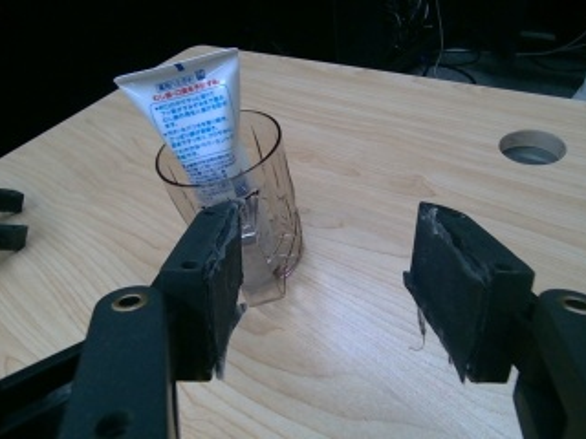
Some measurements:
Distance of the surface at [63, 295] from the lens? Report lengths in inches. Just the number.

12.4

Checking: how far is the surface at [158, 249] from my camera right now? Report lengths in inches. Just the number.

13.0

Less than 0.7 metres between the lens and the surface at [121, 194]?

Yes

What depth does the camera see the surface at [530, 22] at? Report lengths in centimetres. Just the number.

177.5

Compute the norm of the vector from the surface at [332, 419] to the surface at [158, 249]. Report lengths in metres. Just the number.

0.197

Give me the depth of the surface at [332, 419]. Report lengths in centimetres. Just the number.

21.1

